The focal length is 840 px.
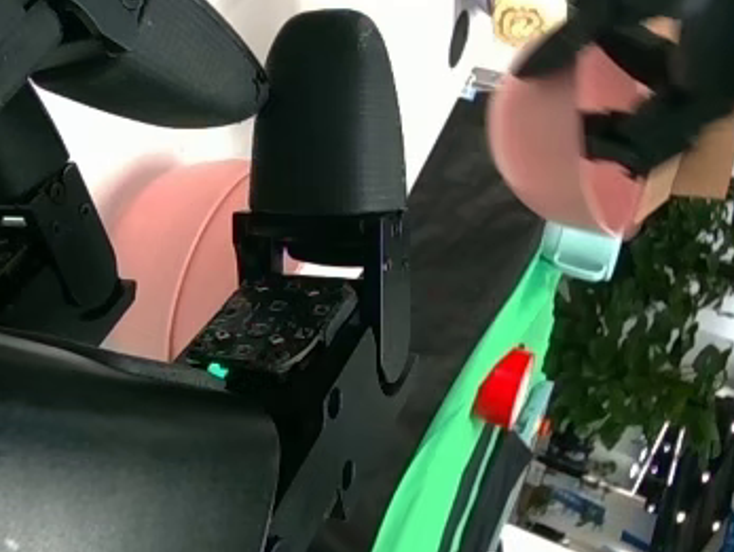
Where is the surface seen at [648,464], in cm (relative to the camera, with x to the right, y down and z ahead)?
(174.1, 116.5, 542.1)

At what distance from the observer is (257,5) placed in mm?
425

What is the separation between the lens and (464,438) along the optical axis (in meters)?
0.987

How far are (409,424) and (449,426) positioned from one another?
44 millimetres

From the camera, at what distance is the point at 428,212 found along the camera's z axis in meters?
1.072

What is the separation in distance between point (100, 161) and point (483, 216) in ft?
2.545

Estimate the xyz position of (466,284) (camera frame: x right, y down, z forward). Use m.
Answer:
(0.119, 0.009, 1.033)

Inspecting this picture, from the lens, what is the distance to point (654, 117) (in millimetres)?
367

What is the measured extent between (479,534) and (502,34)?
867 mm

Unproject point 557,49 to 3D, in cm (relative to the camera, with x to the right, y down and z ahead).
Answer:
(8.7, -10.5, 38.8)

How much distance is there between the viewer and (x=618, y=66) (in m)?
0.413

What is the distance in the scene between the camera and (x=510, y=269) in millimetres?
1050

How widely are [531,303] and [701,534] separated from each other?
17.293 feet

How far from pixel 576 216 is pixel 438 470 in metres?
0.565

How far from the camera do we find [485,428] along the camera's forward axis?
3.539ft

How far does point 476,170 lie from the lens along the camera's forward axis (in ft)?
3.608

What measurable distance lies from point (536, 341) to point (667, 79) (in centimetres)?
87.1

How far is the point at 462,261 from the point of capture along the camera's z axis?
41.15 inches
